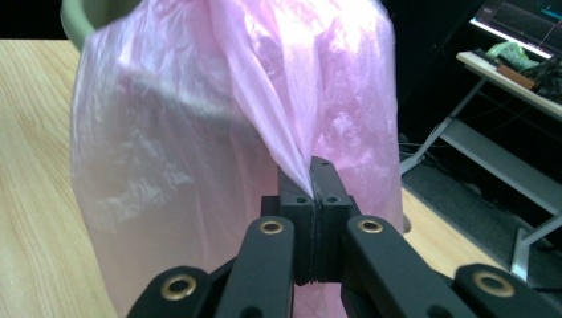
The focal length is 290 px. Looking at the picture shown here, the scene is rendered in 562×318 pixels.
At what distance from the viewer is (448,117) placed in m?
1.707

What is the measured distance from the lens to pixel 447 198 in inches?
69.43

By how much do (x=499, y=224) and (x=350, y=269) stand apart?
214.6 centimetres

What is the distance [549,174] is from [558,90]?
2.422 feet

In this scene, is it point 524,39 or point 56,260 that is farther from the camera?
point 524,39

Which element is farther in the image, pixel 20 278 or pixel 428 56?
pixel 428 56

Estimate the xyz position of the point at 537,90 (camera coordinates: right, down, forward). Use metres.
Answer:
(1.024, -0.272, 1.140)

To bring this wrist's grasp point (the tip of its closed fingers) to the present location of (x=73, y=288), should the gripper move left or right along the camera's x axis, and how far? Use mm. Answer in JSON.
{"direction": "left", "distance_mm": 169}

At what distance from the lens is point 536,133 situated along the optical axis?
1571mm

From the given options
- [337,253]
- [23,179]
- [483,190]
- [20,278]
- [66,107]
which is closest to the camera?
[337,253]

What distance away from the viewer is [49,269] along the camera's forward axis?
0.225 m

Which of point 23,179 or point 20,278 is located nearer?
point 20,278

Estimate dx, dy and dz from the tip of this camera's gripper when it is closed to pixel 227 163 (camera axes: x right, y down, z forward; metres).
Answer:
(-0.031, -0.005, 0.009)

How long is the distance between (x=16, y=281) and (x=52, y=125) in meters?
0.187

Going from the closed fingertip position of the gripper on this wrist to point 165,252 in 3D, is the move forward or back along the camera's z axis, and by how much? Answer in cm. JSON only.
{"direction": "forward", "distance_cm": 3.3}

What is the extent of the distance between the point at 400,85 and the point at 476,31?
43.1 centimetres

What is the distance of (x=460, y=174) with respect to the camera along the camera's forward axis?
6.344 feet

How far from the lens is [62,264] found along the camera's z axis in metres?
0.231

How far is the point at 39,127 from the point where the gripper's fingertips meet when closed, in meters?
0.352

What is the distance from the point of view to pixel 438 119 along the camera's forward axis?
5.963 feet

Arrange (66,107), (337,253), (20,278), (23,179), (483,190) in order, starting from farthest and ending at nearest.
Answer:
(483,190), (66,107), (23,179), (20,278), (337,253)

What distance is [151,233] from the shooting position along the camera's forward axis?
0.463ft

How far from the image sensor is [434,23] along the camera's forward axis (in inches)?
58.21

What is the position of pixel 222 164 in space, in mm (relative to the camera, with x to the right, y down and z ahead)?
(-25, 2, 122)

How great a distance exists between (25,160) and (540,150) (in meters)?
2.136

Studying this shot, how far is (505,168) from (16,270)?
6.767 ft

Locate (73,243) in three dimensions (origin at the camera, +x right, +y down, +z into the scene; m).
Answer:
(-0.177, 0.072, 0.245)
